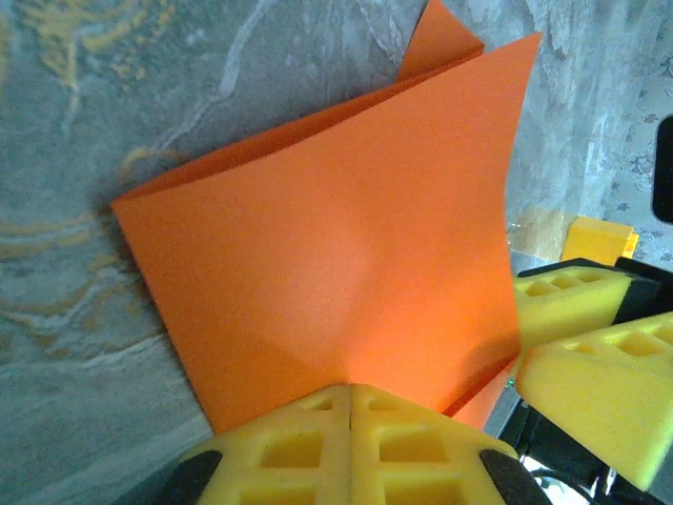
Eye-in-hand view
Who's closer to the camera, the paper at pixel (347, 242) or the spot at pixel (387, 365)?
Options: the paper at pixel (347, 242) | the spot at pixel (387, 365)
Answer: the paper at pixel (347, 242)
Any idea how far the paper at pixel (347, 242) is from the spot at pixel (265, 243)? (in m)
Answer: 0.018m
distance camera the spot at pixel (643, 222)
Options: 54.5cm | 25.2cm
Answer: 54.5cm
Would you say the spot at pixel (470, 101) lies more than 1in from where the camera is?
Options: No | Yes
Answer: Yes
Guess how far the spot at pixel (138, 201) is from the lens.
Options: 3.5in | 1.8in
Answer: 1.8in
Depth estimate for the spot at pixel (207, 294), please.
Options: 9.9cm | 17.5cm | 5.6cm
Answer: 5.6cm
